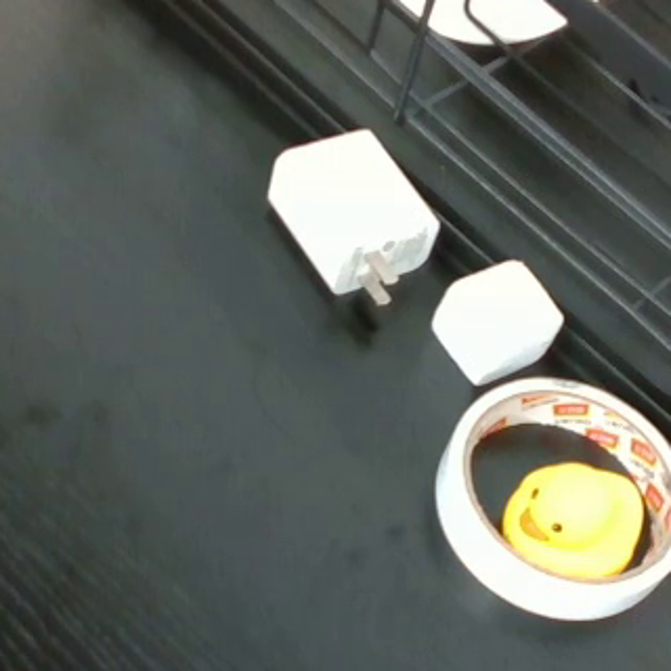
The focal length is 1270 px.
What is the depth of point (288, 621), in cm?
42.0
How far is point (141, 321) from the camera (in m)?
0.465
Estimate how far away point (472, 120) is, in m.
0.537
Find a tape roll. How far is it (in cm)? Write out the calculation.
Location: (573, 407)
Opposite edges: (470, 407), (651, 588)
Size in pixels = sqrt((651 - 470)^2 + (588 - 407)^2) = 256 px
Physical size: about 9.1 cm
Distance from the camera = focal length * physical size / size in pixels = 1270 * 9.1 / 256 = 45.1 cm
